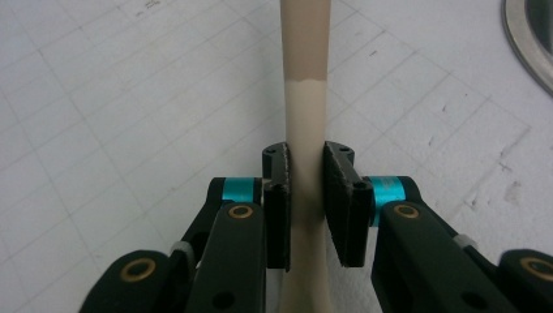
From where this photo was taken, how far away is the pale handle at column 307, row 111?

roughly 88 millimeters

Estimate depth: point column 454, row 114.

roughly 123 millimeters

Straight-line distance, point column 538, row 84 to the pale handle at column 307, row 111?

roughly 118 millimeters

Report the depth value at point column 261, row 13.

roughly 155 millimeters

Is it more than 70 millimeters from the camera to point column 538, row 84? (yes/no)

yes

